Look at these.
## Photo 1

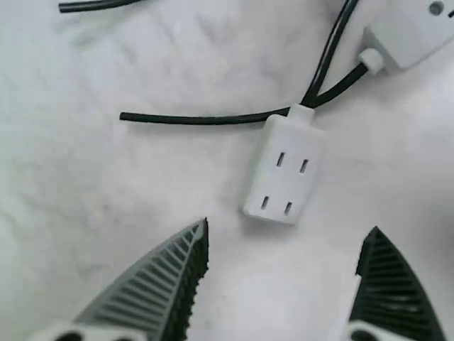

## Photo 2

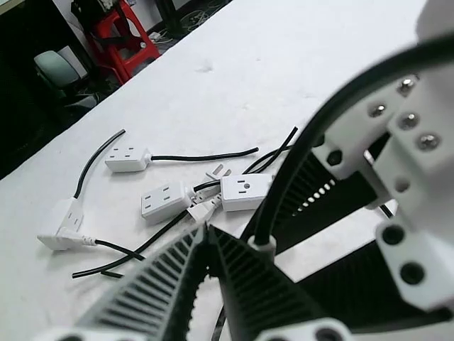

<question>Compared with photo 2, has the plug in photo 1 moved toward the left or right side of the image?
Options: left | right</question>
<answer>right</answer>
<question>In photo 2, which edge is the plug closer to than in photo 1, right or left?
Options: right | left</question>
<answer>left</answer>
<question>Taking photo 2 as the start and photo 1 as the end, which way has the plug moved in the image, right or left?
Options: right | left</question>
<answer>right</answer>
